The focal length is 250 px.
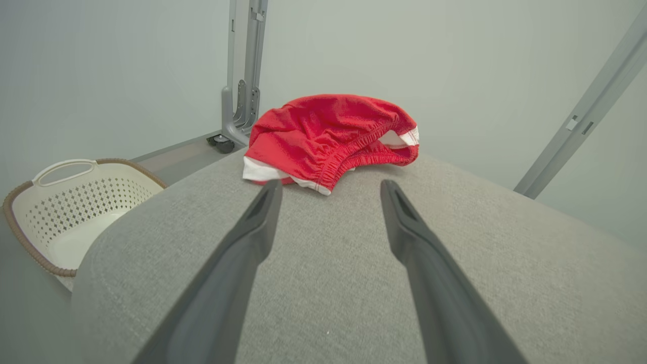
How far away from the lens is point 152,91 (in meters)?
0.687

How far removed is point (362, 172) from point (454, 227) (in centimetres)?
14.1

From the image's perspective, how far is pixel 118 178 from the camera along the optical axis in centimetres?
63.8

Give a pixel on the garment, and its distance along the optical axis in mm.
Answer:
(328,136), 334 mm

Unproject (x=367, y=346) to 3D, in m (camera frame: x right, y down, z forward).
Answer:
(0.034, 0.135, 0.189)

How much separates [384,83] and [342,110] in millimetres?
506

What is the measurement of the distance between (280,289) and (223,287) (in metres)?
0.164

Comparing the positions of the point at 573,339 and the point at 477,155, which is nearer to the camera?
the point at 573,339

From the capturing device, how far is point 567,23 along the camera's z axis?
0.528m

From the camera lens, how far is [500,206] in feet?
1.230

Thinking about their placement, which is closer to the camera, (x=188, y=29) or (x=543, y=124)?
(x=543, y=124)

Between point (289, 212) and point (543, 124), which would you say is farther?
point (543, 124)

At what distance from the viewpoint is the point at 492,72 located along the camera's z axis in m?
0.631

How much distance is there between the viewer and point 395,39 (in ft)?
2.301

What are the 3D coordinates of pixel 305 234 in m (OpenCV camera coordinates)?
(-0.019, 0.063, 0.257)

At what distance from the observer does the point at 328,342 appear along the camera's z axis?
0.187 m

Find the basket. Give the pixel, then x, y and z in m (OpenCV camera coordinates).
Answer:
[71, 212], at (-0.644, 0.099, 0.599)

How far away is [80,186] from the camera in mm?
592

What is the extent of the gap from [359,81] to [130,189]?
0.742 m
